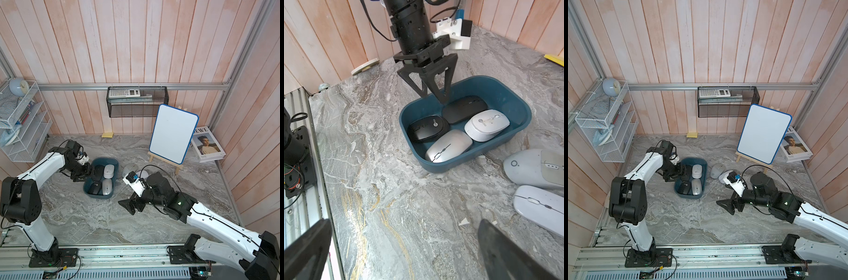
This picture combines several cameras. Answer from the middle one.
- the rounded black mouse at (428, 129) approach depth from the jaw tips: 274 millimeters
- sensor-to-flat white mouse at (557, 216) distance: 242 millimeters
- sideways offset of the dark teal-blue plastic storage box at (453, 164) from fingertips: right by 91 millimeters
